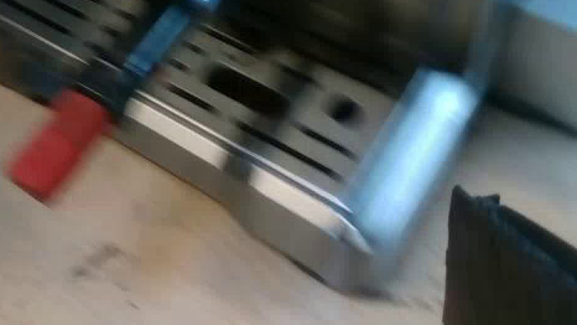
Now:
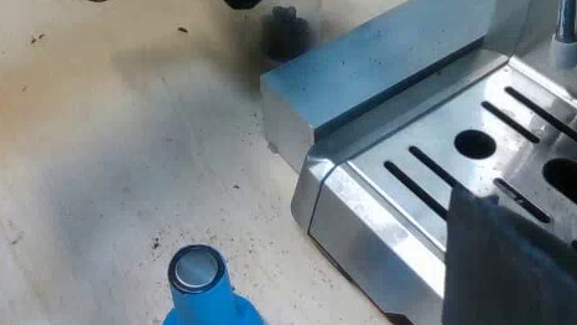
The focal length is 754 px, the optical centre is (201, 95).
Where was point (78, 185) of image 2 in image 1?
out of view
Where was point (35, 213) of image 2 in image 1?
out of view
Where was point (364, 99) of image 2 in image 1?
out of view
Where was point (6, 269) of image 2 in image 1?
out of view
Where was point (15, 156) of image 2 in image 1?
out of view
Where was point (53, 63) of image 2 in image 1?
out of view
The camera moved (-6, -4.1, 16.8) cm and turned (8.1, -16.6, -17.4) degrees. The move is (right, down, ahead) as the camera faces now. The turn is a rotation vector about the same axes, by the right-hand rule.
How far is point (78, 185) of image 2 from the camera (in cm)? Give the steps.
In image 1: out of view, so can't triangulate
Depth ≈ 44.3 cm
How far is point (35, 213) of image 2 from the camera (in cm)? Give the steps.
In image 1: out of view, so can't triangulate
Depth ≈ 43.1 cm
